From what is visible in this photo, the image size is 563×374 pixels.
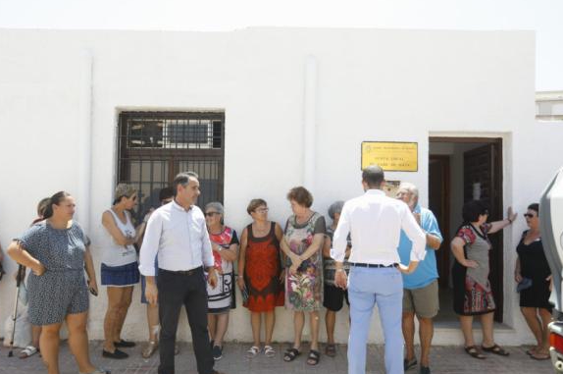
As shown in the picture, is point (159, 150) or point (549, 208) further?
point (159, 150)

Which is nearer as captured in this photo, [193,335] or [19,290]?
[193,335]

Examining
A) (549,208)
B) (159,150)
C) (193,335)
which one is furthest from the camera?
(159,150)

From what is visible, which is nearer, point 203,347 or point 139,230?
point 203,347

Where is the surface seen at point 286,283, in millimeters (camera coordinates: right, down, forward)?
(57, 1044, 4864)

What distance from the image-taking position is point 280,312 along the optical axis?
533cm

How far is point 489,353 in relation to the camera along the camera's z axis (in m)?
5.09

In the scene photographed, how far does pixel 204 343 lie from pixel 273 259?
1.23m

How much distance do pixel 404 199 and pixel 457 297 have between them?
1541 millimetres

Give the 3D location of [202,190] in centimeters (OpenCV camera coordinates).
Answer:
(-100, 5, 568)

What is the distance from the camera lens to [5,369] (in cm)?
440

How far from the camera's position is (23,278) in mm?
4915

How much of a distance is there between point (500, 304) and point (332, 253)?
318cm

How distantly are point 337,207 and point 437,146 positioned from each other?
414 centimetres

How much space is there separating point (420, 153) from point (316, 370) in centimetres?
276

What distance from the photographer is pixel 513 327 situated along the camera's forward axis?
17.7ft

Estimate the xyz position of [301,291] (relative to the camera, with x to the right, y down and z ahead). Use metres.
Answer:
(0.21, 1.11, 4.77)

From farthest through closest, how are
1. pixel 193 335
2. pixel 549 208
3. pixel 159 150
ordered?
1. pixel 159 150
2. pixel 193 335
3. pixel 549 208

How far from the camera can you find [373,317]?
5.32 m

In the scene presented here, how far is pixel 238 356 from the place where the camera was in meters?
4.87

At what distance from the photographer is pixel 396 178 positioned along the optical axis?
17.7 ft

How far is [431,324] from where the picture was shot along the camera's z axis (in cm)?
437

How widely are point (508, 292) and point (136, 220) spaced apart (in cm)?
468
